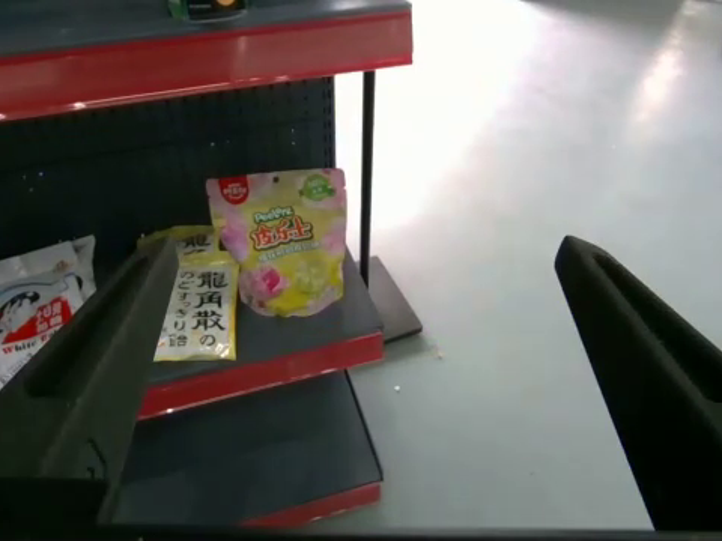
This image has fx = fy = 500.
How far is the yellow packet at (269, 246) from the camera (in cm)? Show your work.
True span ≈ 15.5 cm
Endpoints: (227, 250), (345, 239)
Apparent span = √((345 - 227)² + (250 - 239)²) = 119 px
Distance from the camera = focal length · true span / apparent span = 500 · 15.5 / 119 = 65.1 cm
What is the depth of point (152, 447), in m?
0.991
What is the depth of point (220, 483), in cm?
95.1
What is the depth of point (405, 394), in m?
1.229
